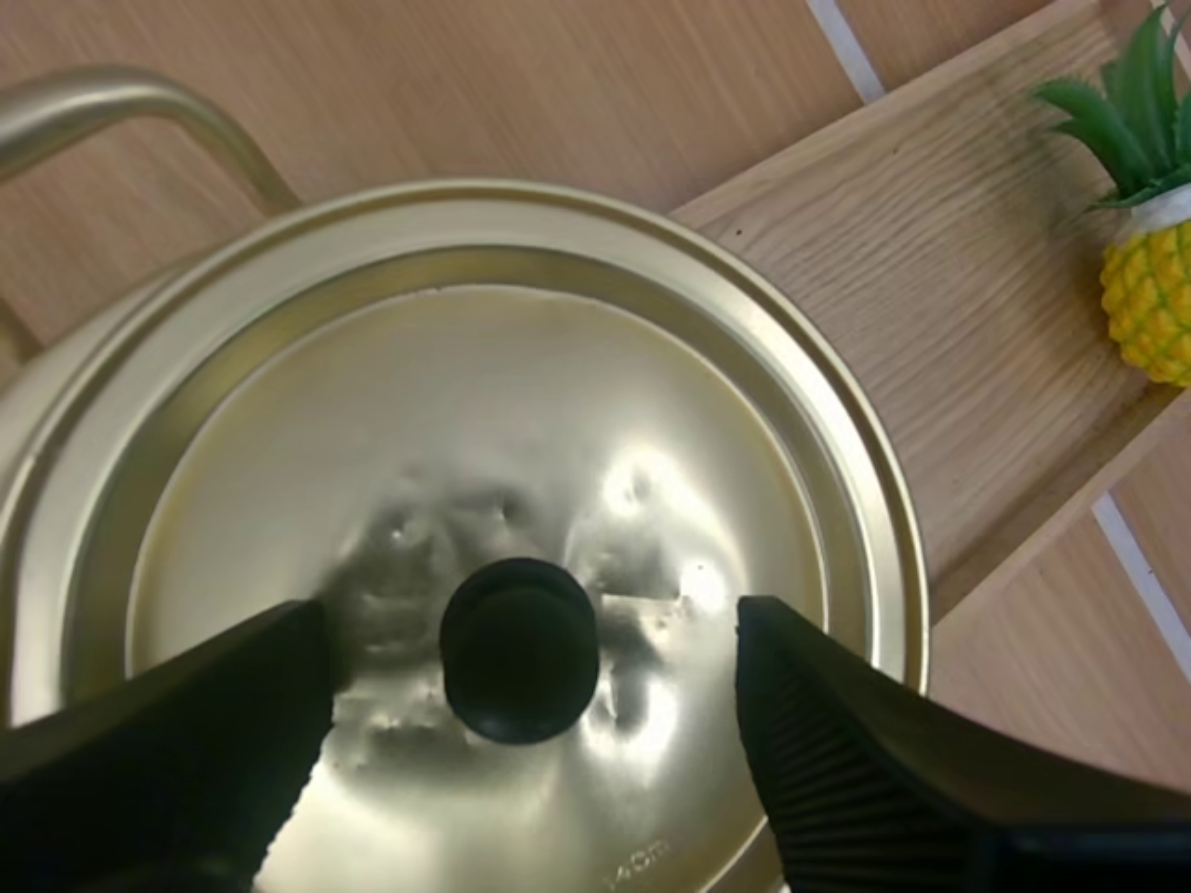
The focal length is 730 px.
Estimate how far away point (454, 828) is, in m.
0.128
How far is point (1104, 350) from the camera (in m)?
0.284
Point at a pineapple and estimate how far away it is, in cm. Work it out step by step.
Position in the image: (1154, 281)
Endpoints: (1108, 64), (1162, 381)
Span in the image = √((1162 − 1108)² + (381 − 64)²) = 322 px
Real span ≈ 11.3 cm
Depth = focal length × real span ÷ span in the image = 730 × 11.3 ÷ 322 = 25.6 cm
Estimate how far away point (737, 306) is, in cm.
14.6
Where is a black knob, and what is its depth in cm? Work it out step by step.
Position in the image: (518, 650)
Endpoints: (519, 557), (519, 745)
Span in the image = 745 − 557 = 188 px
Real span ≈ 3.1 cm
Depth = focal length × real span ÷ span in the image = 730 × 3.1 ÷ 188 = 12.0 cm
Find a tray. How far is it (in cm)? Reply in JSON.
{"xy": [933, 296], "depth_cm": 25.8}
